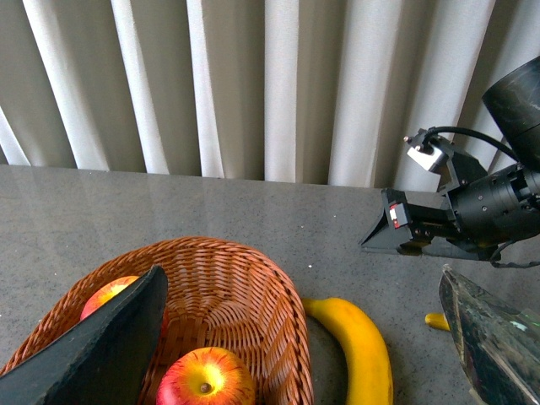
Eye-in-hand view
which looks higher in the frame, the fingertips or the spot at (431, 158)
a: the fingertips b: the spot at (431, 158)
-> b
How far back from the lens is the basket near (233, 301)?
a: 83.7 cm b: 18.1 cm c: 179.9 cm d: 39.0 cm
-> d
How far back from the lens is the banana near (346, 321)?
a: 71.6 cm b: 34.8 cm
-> b
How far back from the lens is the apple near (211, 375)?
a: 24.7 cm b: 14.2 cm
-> a
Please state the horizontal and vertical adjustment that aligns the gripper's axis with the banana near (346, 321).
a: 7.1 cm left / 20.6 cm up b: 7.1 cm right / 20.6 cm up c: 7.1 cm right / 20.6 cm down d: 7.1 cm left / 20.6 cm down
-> c
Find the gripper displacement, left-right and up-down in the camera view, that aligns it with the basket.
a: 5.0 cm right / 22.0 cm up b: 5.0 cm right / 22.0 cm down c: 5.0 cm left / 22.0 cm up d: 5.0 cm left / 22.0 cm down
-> d
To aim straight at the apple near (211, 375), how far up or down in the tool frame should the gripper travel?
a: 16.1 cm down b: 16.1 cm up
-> a
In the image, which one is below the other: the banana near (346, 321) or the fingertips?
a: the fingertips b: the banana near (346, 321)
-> b
